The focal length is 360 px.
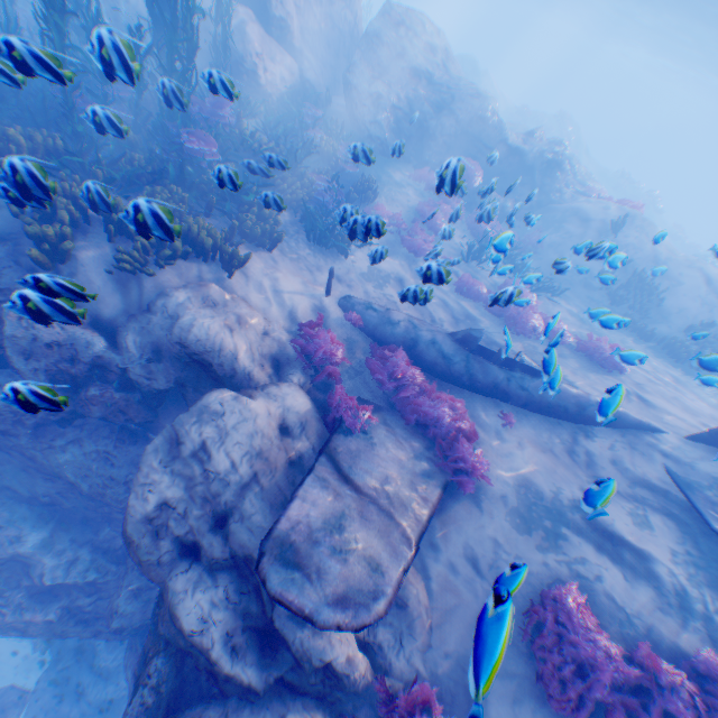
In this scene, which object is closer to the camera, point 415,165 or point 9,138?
point 9,138

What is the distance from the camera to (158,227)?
4.50 m

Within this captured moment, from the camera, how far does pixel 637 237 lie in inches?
642

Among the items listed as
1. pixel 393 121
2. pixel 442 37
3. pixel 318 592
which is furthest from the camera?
pixel 442 37

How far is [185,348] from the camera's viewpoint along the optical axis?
6.57 metres

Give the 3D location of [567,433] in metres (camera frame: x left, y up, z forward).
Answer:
(-4.80, -1.72, 8.27)

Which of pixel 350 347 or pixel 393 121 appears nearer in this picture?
pixel 350 347

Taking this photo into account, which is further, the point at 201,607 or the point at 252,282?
the point at 252,282

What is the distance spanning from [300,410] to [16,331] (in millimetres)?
4927

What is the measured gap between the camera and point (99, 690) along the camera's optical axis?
468 inches

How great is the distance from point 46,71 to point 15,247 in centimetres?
438

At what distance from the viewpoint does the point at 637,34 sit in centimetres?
3934

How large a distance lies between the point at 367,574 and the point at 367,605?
35 cm

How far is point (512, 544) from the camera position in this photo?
20.9 ft

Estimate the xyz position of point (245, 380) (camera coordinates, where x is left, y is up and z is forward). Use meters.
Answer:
(2.19, -0.42, 6.90)

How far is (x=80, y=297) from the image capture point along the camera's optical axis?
3672mm

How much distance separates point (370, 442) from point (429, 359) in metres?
3.04

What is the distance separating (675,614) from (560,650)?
2168 millimetres

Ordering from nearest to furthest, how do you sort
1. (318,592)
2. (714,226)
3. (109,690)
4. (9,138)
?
(318,592), (9,138), (109,690), (714,226)

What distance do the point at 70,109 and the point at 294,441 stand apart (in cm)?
891

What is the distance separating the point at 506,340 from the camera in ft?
18.8

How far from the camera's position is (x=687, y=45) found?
110 ft

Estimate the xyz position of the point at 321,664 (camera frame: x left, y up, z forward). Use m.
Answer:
(0.50, -4.09, 4.80)
